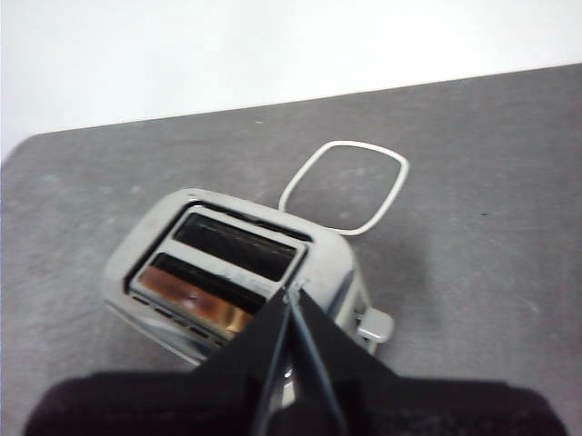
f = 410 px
vertical gripper-frame offset to the button at column 375, row 323 (inches)? Number only. Count down as positive. -> +5.9
sideways offset the button at column 375, row 323 vs gripper
In inches, please. Number only. Use signs: + is right. -> +2.7
The toaster at column 232, row 273, left or right of the fingertips, and how much (inches)? Number only. Count right as positive. -> -2.3
